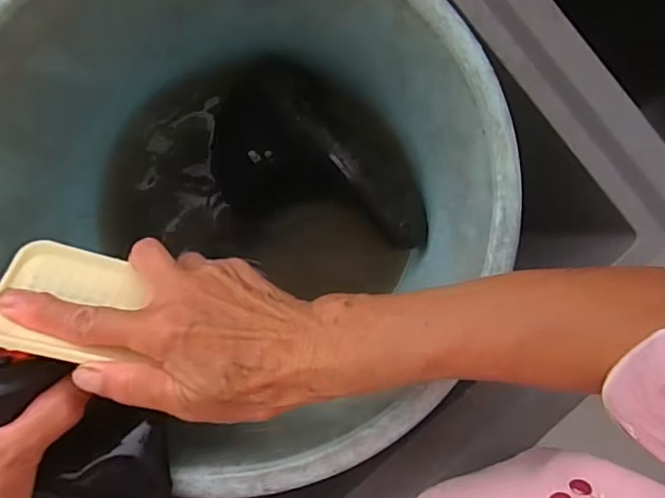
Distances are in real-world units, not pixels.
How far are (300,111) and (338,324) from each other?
0.257 m

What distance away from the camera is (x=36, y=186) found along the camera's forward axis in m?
0.409

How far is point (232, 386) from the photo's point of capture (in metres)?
0.269

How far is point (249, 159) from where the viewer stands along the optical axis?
494mm

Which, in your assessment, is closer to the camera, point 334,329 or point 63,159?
point 334,329

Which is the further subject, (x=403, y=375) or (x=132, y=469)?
(x=132, y=469)

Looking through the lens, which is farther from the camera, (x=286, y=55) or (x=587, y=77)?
(x=286, y=55)

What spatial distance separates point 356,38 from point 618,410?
0.306 metres

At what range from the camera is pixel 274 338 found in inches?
10.86

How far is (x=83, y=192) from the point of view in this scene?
18.02 inches

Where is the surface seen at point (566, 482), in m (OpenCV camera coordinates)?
(0.106, 0.105, 0.253)

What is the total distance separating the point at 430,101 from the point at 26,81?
0.873ft

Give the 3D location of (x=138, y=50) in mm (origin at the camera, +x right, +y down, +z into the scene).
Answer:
(-141, -147, 413)

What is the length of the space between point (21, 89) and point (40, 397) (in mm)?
195

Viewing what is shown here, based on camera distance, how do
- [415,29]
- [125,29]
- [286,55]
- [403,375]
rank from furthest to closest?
1. [286,55]
2. [125,29]
3. [415,29]
4. [403,375]

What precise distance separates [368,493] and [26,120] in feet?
1.142

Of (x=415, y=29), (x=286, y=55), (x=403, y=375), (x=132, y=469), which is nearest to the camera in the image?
(x=403, y=375)

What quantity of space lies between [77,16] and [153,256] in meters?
0.177

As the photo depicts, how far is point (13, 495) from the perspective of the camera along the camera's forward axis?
0.286 metres

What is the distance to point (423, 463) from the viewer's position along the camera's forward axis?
416mm

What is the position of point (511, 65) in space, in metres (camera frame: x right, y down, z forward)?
(0.141, -0.145, 0.421)

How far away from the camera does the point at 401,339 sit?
26.4 centimetres

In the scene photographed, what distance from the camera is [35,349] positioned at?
278mm
